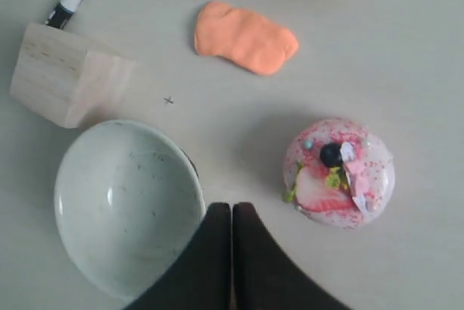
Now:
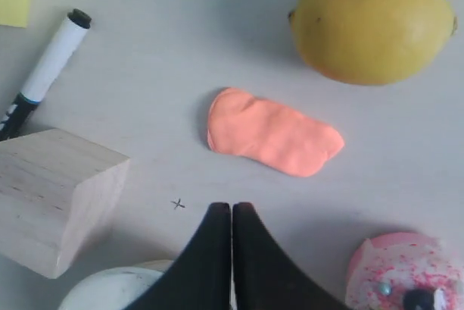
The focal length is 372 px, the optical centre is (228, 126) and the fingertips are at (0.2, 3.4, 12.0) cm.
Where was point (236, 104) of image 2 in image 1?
[218, 12]
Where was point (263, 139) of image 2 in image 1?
[235, 40]
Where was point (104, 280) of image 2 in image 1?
[102, 128]
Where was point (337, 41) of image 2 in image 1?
out of view
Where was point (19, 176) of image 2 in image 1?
[48, 44]
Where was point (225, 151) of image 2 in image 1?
[206, 52]
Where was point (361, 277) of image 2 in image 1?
[294, 141]
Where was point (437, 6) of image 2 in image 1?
out of view
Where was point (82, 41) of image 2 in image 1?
out of view
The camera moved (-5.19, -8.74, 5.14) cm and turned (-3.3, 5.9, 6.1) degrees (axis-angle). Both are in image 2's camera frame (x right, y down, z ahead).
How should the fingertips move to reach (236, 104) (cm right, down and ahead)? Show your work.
Same point in image 1: (218, 12)
Lens distortion: small
With the camera's turn undone = (218, 12) rotated by (3.3, -5.9, -6.1) degrees = (165, -9)
Shift in y = -9 − 104 = -113 px
Pixels from centre = -9 − 126 = -135 px
Depth = (focal length × move down − pixels from centre × move ahead) ÷ shift = (372 × (-8.74) − (-135) × 5.14) ÷ (-113) = (-3251.28 − (-693.9)) ÷ (-113) = -2557.38 ÷ (-113) = 22.6 cm
Right of the camera = (x − centre x) × depth ÷ focal length = (236 − 228) × 22.6 ÷ 372 = 0.5 cm
Down from the camera = (y − centre y) × depth ÷ focal length = (104 − 126) × 22.6 ÷ 372 = -1.3 cm
Offset = (right, down, depth) − fingertips = (0.5, -1.3, 22.6) − (0.2, 3.4, 12.0) = (0.3, -4.7, 10.6) cm
Between the fingers? no
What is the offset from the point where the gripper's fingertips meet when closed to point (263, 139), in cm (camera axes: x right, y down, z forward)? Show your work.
Same point in image 1: (235, 40)
Lens distortion: small
With the camera's turn undone = (235, 40) rotated by (3.3, -5.9, -6.1) degrees = (186, 18)
Shift in y = 18 − 139 = -121 px
Pixels from centre = 18 − 126 = -108 px
Depth = (focal length × move down − pixels from centre × move ahead) ÷ shift = (372 × (-8.74) − (-108) × 5.14) ÷ (-121) = (-3251.28 − (-555.12)) ÷ (-121) = -2696.16 ÷ (-121) = 22.3 cm
Right of the camera = (x − centre x) × depth ÷ focal length = (263 − 228) × 22.3 ÷ 372 = 2.1 cm
Down from the camera = (y − centre y) × depth ÷ focal length = (139 − 126) × 22.3 ÷ 372 = 0.8 cm
Offset = (right, down, depth) − fingertips = (2.1, 0.8, 22.3) − (0.2, 3.4, 12.0) = (1.9, -2.6, 10.3) cm
Between the fingers? no
